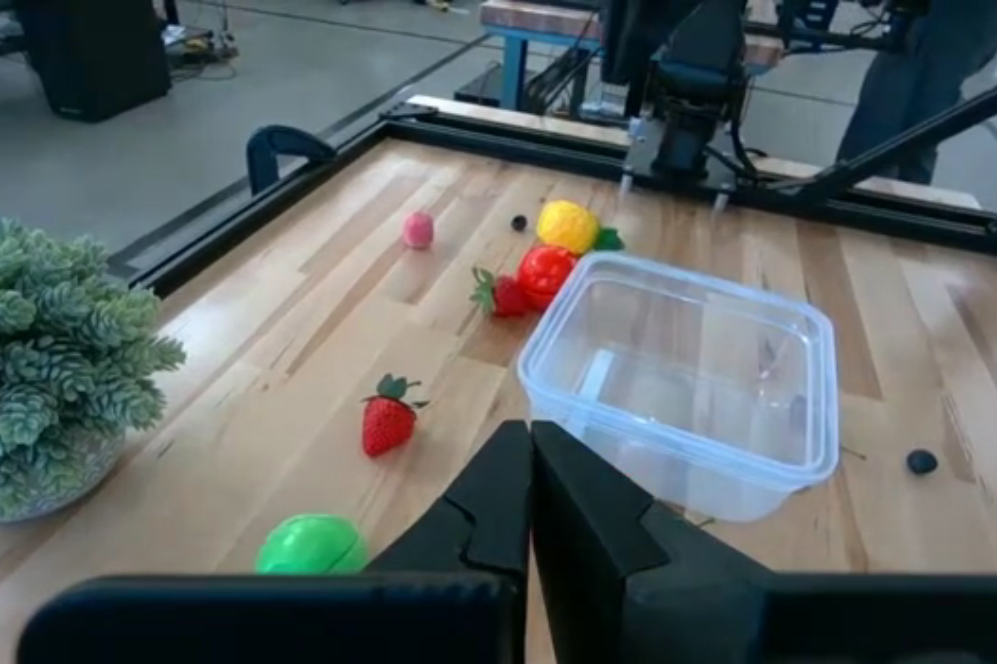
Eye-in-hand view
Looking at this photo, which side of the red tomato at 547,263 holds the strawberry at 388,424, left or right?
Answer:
Left.
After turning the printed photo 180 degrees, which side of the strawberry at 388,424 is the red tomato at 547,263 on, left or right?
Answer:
Left.
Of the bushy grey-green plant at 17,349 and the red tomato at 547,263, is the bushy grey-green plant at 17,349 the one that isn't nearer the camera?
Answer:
No.
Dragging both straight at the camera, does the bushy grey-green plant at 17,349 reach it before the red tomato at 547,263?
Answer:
Yes.
